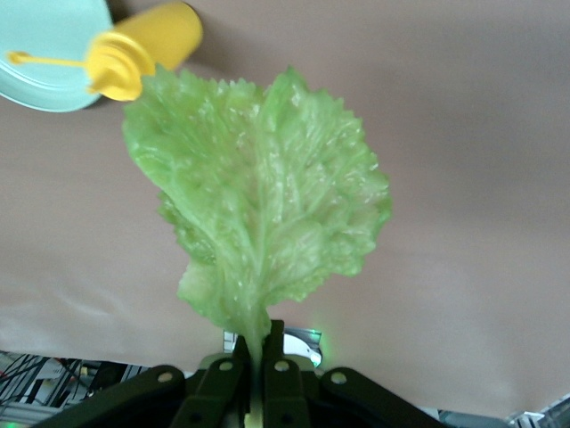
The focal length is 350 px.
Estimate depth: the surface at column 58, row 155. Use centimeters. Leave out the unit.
46.9
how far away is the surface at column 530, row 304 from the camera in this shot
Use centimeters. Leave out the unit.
57.5
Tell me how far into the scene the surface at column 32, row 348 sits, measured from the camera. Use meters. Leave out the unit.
0.848
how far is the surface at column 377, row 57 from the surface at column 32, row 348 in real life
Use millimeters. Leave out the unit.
1007
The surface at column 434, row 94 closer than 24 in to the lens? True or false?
true
